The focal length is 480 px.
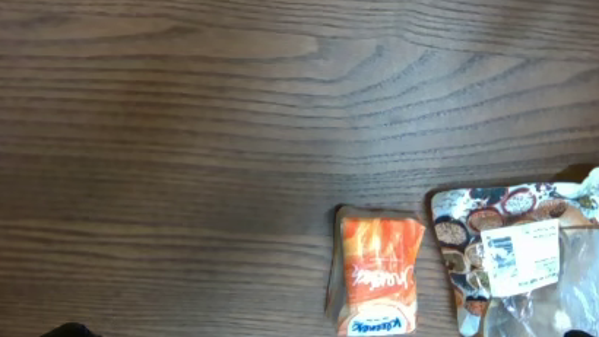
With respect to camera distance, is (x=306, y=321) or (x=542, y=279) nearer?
(x=542, y=279)

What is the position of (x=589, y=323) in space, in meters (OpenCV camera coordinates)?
(0.180, 0.096, 0.281)

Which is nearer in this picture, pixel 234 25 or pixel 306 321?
pixel 234 25

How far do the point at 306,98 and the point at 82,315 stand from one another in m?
0.199

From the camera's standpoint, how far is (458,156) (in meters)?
0.299

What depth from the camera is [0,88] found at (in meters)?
0.291

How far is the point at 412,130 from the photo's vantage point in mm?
297

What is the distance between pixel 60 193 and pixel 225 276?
113mm

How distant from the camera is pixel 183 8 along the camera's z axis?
0.287 meters

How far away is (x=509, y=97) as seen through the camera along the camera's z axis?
295mm

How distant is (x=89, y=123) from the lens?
11.56 inches

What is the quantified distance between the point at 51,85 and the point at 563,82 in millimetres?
316

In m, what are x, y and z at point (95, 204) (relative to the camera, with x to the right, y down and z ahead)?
(-0.126, 0.023, 0.299)

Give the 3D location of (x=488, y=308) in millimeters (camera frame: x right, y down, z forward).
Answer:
(121, 89, 293)

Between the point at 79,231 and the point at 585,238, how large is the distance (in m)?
0.312

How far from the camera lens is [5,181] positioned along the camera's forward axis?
11.69 inches

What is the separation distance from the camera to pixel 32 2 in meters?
0.286

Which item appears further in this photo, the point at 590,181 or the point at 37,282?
the point at 37,282

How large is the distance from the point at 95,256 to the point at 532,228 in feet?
0.887

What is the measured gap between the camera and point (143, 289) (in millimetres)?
305

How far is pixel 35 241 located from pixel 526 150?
316mm
